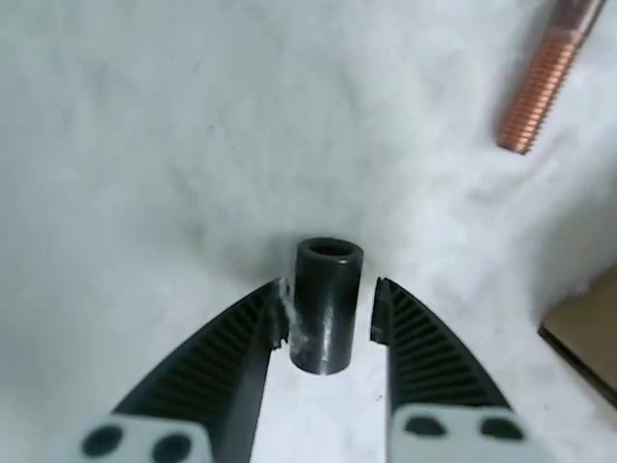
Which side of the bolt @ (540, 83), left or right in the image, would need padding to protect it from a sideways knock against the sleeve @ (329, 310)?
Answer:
Left
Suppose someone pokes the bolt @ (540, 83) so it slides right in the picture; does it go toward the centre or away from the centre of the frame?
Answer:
Away from the centre
